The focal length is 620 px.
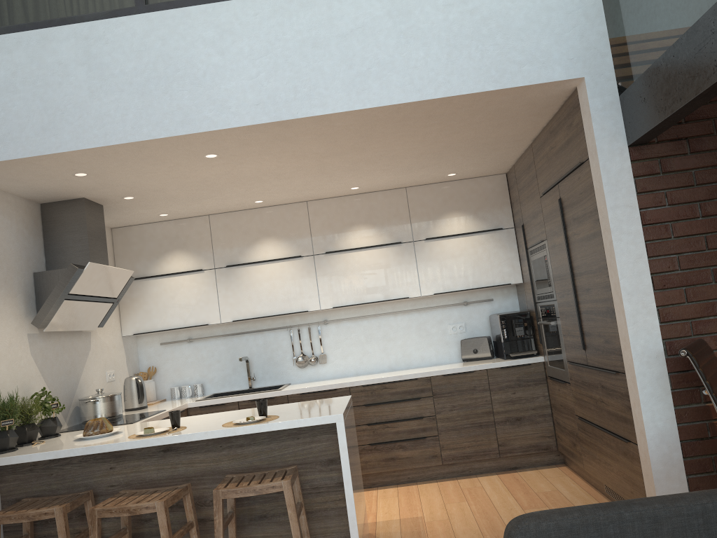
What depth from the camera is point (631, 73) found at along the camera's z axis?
10.3 feet

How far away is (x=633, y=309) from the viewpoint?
10.2 ft

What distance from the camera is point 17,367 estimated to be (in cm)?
378

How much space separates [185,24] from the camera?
132 inches

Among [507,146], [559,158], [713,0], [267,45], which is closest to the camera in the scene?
[713,0]

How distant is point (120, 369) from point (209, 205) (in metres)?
1.58

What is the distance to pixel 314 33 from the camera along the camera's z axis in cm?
331

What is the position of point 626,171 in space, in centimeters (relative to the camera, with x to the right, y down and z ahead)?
(137, -50, 318)

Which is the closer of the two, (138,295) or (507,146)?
(507,146)

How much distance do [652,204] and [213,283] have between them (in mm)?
3527

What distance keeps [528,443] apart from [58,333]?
357cm

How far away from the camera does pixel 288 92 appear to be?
130 inches

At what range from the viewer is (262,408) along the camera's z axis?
3360 millimetres

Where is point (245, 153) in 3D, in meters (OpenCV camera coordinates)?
(-0.68, -0.70, 3.76)

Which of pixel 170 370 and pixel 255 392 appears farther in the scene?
pixel 170 370

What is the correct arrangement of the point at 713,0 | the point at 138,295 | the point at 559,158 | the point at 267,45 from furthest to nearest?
the point at 138,295
the point at 559,158
the point at 267,45
the point at 713,0

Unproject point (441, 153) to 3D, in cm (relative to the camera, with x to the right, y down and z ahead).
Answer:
(58, -81, 437)

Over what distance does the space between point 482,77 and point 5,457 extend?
124 inches

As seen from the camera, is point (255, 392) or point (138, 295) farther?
point (138, 295)

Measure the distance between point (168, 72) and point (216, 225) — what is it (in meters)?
2.16

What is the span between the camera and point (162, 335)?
563 centimetres

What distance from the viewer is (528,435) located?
4.85 metres

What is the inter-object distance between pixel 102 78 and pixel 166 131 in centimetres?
47
